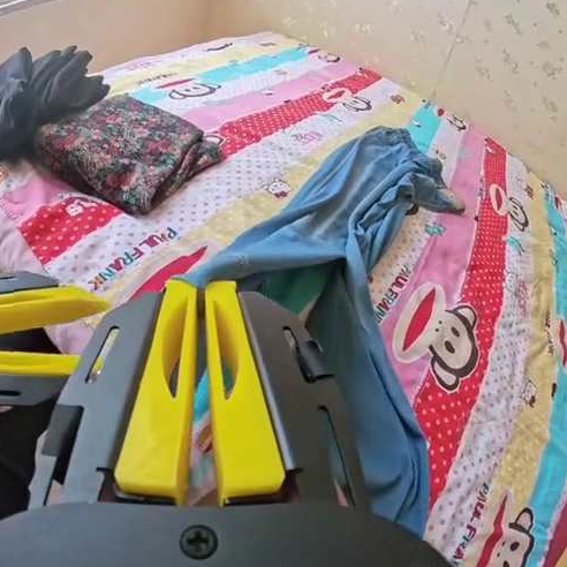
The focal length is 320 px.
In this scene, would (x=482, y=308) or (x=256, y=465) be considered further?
(x=482, y=308)

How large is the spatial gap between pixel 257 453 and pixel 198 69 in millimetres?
1222

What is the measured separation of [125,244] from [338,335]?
1.151 feet

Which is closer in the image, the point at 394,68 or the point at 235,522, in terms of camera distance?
the point at 235,522

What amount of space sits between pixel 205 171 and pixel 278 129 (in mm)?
281

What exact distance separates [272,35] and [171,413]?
187.3 cm

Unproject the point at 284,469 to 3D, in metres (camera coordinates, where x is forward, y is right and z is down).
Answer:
(0.063, 0.002, 0.039)

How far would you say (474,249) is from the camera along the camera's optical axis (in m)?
0.742

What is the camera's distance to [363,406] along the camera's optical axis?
41.6 cm

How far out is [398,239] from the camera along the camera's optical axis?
0.674 m

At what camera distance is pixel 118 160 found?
509 millimetres

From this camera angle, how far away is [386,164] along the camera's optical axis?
79.3cm

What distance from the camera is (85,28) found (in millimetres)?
936

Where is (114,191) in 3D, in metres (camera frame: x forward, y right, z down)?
(0.498, -0.289, -0.166)

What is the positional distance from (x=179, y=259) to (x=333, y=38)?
1.532 m

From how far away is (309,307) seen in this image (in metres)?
0.496

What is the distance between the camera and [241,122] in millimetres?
772

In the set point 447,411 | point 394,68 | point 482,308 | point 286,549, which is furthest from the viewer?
point 394,68

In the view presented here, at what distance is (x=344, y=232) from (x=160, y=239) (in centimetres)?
33.2

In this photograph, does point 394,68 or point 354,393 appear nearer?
point 354,393

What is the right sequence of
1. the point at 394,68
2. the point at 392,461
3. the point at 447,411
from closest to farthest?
the point at 392,461 → the point at 447,411 → the point at 394,68

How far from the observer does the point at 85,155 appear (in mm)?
476

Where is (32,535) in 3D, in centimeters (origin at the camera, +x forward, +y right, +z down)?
(3.2, -3.9, 4.3)
